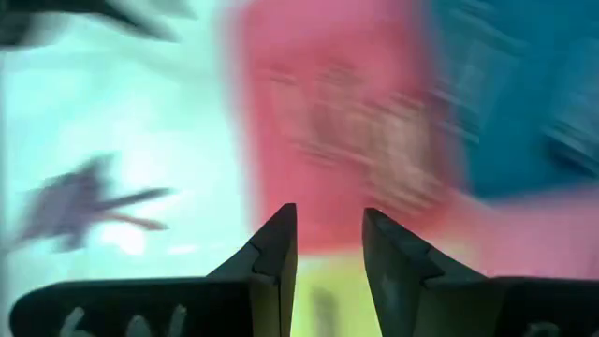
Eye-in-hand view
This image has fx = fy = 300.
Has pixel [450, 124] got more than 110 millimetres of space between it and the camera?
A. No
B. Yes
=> B
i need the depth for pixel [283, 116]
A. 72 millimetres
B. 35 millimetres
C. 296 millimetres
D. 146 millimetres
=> C
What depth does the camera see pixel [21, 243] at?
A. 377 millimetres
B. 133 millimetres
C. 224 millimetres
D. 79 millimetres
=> A
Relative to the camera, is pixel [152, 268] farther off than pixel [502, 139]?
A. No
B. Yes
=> B
